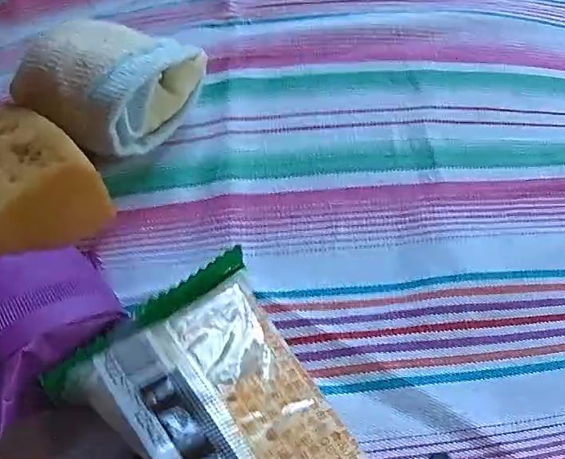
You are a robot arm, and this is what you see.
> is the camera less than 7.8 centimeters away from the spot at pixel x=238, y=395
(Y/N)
N
